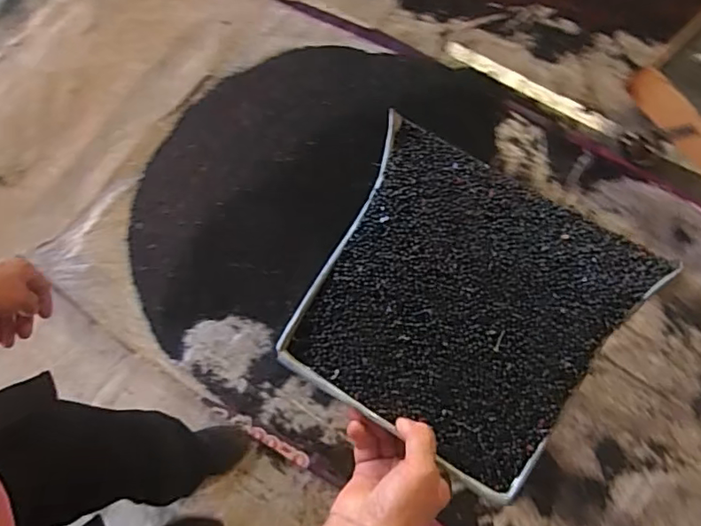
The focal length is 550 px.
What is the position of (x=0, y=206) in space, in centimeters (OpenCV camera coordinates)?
(-80.4, -13.6, 130.9)

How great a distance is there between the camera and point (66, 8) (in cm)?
144.7

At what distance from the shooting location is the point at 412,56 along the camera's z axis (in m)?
1.44

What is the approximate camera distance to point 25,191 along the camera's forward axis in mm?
1327

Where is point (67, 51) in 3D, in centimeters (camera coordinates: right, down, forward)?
(-73.1, -55.2, 142.4)

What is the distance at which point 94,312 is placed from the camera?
4.067ft

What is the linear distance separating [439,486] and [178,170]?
43.39 inches

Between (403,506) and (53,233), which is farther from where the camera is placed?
(53,233)

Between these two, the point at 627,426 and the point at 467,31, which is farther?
the point at 467,31

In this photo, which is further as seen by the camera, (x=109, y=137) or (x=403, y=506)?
(x=109, y=137)

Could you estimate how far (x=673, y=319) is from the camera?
1252mm

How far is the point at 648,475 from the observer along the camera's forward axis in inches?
45.63

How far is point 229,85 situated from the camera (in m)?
1.42

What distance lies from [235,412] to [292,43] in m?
0.95

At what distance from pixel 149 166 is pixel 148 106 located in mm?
169

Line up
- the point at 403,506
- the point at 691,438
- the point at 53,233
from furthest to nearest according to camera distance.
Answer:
the point at 53,233 → the point at 691,438 → the point at 403,506

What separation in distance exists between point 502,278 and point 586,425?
91.9 centimetres

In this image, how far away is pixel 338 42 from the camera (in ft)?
4.76

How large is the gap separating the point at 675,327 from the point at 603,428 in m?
0.29

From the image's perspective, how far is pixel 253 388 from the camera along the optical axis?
1.23 metres

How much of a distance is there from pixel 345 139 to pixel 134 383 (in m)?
0.69

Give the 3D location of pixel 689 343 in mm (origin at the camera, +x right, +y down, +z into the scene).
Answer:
(767, 180, 1229)

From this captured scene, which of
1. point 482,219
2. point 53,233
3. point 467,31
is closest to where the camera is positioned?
point 482,219
